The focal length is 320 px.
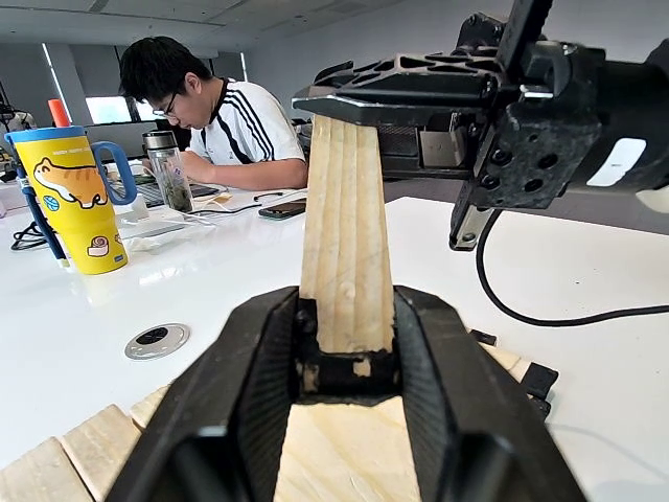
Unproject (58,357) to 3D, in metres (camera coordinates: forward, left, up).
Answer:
(0.313, 0.281, -0.083)

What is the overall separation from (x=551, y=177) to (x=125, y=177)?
595 mm

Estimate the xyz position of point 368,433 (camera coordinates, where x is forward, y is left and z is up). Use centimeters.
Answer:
(19.2, -1.6, -9.7)

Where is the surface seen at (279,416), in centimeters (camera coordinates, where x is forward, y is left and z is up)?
(7.0, 1.4, -3.2)

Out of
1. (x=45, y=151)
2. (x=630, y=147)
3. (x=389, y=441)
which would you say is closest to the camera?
(x=630, y=147)

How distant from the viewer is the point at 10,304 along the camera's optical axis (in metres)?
0.415

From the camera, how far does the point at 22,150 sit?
1.308 ft

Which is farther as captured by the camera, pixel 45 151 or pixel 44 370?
pixel 45 151

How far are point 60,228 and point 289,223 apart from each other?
1.175 ft

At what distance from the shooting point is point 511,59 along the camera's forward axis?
129 mm

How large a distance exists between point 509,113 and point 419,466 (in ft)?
0.417

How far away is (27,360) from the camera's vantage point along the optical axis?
31.1 centimetres

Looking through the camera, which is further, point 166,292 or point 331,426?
point 166,292

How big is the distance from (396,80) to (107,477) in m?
0.255

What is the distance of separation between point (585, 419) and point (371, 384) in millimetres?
230

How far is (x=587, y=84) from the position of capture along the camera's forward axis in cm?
12.3

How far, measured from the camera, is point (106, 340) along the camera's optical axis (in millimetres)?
333

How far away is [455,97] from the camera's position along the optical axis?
12.9 cm

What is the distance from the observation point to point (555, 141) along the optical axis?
127 mm

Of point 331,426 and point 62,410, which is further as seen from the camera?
point 62,410

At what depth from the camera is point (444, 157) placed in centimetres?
14.6

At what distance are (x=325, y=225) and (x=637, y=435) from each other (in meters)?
0.256

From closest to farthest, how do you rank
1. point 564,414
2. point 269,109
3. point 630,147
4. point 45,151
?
point 630,147 < point 564,414 < point 45,151 < point 269,109
